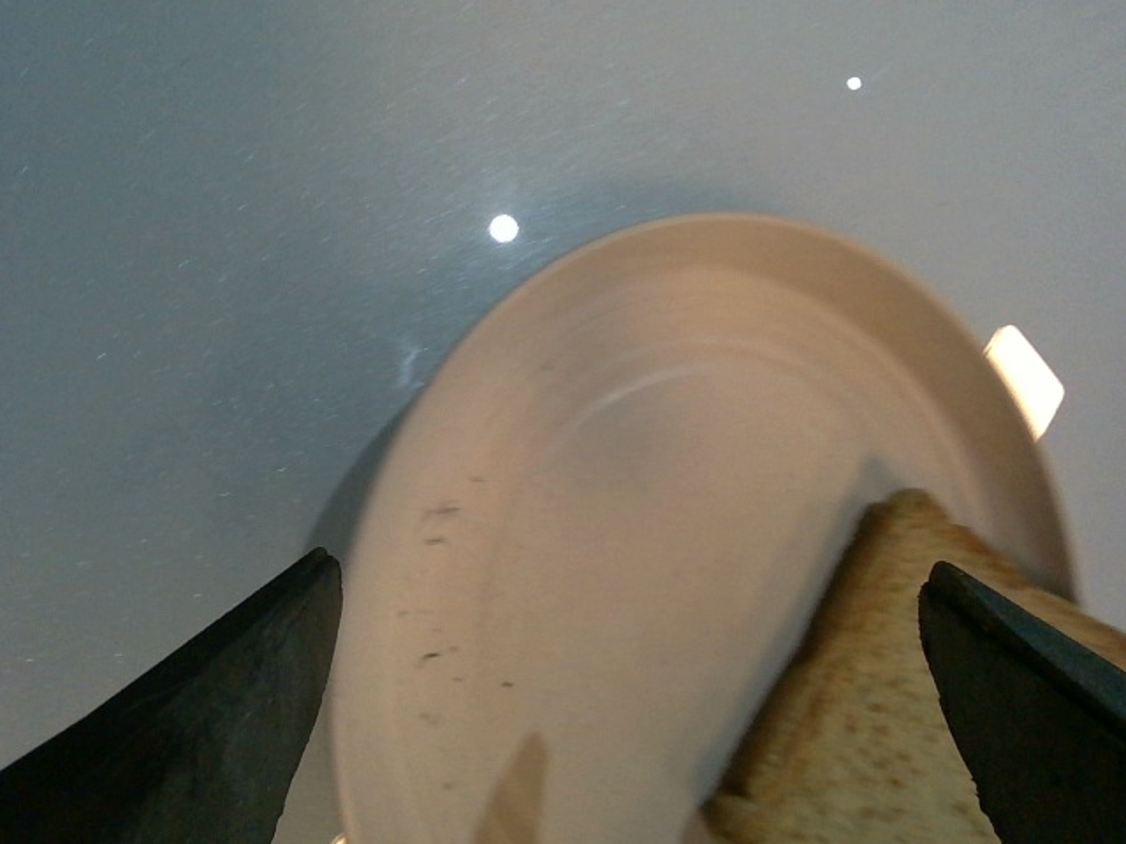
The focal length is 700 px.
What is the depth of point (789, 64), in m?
0.250
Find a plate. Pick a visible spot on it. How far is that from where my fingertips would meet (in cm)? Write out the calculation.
Where the fingertips would meet: at (623, 579), depth ~ 10.2 cm
Plate: at (599, 530), depth ~ 18.3 cm
Ahead = object depth - fingertip depth = 18.3 - 10.2 = 8.1 cm
Right of the fingertips ~ 0.1 cm
Down from the fingertips ~ 0.4 cm
Distance = sqrt(ahead**2 + right**2 + down**2) = sqrt(8.1**2 + 0.1**2 + 0.4**2) = 8.1 cm
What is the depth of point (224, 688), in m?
0.072
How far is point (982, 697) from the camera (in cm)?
8.6
